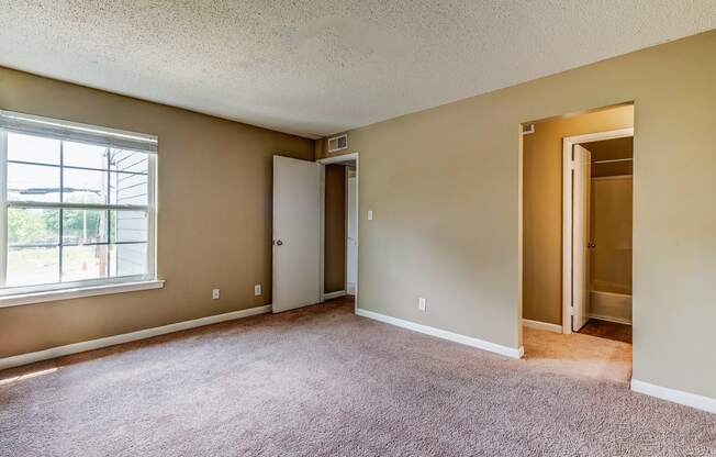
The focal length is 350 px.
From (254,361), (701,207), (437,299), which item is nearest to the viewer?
(701,207)

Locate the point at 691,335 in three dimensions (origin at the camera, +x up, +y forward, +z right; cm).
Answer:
(-68, 223, 212)

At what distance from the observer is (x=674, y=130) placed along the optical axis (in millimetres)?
2291

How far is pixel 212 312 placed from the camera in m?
4.03

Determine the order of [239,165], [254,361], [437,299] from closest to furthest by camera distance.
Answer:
[254,361] → [437,299] → [239,165]

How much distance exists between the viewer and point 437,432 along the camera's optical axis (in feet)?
6.37

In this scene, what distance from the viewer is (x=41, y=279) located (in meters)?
2.96

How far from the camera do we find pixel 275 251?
14.7 feet

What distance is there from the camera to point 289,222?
15.1 ft

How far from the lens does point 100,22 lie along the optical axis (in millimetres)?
2104

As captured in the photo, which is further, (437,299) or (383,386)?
(437,299)

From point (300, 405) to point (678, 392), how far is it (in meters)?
2.44

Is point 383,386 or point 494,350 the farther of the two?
point 494,350

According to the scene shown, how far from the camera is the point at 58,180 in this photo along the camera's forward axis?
303 cm

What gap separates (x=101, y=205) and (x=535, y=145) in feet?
14.5

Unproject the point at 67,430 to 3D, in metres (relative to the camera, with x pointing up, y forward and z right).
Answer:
(-1.12, 1.95, -1.62)

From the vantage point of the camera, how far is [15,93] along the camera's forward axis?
2801 mm

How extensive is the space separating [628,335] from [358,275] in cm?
294

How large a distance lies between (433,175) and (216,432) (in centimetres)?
286

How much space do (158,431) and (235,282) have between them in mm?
2351

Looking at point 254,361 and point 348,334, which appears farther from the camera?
point 348,334

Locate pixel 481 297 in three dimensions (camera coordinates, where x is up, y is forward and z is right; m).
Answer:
(-0.64, 3.27, 1.15)

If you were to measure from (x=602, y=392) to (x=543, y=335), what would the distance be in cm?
127
